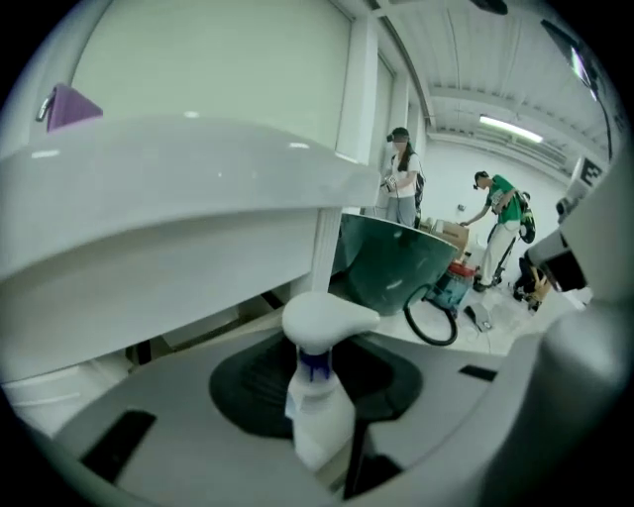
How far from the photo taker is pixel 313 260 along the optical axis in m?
0.20

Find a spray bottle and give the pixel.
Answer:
(320, 396)

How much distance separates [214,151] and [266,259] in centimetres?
10.2

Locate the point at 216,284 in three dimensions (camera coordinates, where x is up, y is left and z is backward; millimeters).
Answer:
(-24, 82, -109)

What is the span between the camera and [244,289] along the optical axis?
13.3cm

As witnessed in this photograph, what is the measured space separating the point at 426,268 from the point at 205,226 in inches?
29.42

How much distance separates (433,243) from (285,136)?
23.64 inches

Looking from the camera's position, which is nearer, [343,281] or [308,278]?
[308,278]

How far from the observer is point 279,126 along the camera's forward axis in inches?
25.94

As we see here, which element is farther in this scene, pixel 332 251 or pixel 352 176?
pixel 332 251

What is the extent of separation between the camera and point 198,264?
9.1 cm

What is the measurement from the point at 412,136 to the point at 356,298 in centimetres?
293.6

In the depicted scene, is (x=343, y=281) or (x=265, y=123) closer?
(x=265, y=123)

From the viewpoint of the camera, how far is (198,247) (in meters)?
0.09

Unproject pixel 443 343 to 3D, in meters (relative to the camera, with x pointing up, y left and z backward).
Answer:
(-0.571, -0.830, -0.720)

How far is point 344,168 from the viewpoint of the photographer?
0.12m

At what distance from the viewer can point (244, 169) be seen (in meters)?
0.07

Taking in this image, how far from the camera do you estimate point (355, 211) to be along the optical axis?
121.4 cm
